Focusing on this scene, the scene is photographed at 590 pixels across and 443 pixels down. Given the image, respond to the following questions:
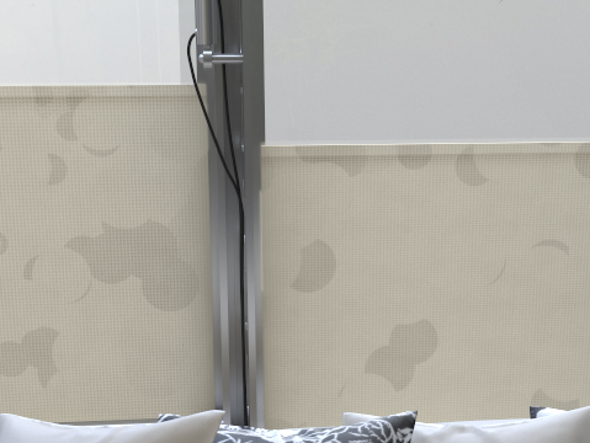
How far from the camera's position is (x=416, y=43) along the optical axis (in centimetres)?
363

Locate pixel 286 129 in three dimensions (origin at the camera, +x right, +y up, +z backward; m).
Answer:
(-0.03, 0.30, -3.65)

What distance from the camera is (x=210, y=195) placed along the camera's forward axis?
3.63m

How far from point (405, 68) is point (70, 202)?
1.18 m

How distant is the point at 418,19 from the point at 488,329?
1078mm

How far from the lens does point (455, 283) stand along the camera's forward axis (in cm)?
372

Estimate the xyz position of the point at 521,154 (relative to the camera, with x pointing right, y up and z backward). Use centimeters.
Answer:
(76, 22, -365)

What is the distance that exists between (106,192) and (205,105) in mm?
425

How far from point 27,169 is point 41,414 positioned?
828mm

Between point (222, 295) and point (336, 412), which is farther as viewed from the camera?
point (336, 412)

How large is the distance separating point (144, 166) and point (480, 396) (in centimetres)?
141

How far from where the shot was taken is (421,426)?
2382 millimetres

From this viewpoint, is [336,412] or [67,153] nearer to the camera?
[67,153]

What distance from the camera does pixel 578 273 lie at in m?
3.75

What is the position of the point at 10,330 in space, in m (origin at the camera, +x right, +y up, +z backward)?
(-0.94, -0.36, -3.62)

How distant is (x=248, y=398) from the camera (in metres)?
3.72

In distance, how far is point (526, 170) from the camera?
3666 millimetres

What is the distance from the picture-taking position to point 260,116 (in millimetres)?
3603

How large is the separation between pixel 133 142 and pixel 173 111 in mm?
161

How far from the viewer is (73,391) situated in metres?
3.68
